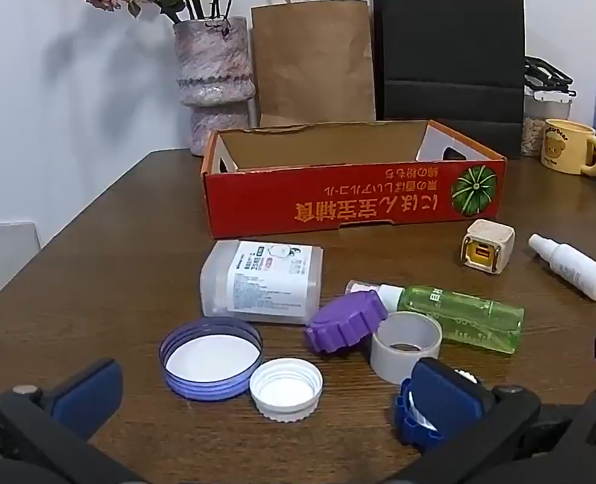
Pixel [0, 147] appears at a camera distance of 0.877m.
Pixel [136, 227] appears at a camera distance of 0.502m.
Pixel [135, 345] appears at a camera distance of 0.306m.
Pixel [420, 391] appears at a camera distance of 0.123m.
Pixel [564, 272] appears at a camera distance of 0.356m.
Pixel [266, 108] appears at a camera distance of 0.792m.
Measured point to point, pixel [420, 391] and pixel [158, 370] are 0.209m apart.
